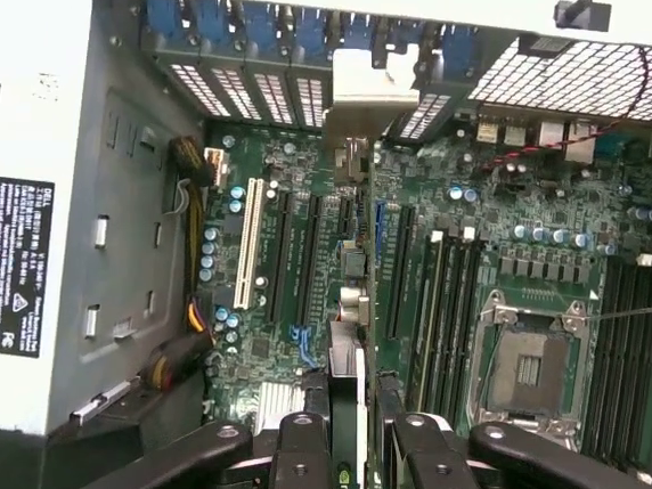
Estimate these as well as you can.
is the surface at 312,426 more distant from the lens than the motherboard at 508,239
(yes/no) no
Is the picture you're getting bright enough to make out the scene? Yes, it's well lit, though the fine details look a little soft.
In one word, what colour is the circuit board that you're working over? Green
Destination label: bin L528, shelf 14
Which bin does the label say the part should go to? Bin L528
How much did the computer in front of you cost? I can't tell from the photo.
